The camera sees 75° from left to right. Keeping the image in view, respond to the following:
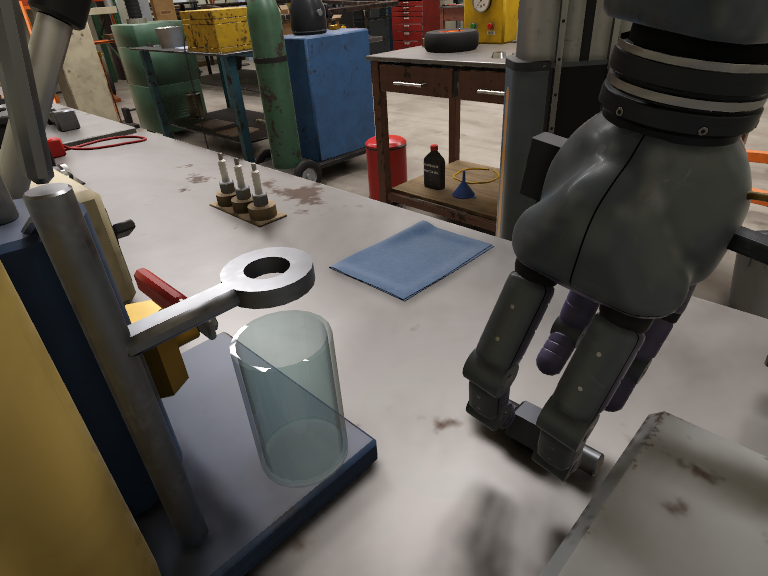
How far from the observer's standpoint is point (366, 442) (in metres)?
0.337

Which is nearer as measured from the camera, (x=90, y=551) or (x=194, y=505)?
(x=90, y=551)

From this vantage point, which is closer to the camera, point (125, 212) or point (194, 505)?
point (194, 505)

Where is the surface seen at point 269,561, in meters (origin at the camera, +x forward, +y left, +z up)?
(0.291, 0.067, -0.159)

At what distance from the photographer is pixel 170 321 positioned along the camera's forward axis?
224mm

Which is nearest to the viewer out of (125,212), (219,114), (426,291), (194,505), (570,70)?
(194,505)

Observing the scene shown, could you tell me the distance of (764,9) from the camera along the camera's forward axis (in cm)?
15.2

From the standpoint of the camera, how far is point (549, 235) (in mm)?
211

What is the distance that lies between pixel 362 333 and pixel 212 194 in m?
0.491

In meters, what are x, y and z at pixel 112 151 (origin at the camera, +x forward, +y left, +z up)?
(1.121, 0.608, 0.306)

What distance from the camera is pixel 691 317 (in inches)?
18.39

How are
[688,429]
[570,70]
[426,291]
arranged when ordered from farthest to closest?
[570,70], [426,291], [688,429]

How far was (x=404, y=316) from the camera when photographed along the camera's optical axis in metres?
0.497

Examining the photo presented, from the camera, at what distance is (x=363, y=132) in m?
3.605

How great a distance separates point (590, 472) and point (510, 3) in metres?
2.554

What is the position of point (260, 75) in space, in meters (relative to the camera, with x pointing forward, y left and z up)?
(3.064, 0.756, 1.300)

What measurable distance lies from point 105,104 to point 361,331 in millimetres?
5775

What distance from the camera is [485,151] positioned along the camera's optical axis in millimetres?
3921

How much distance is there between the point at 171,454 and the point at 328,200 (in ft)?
1.895

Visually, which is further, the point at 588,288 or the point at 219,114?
the point at 219,114

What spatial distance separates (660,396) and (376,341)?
23.6 cm

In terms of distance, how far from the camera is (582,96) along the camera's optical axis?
0.921 m

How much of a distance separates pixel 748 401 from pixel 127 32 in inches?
205.85
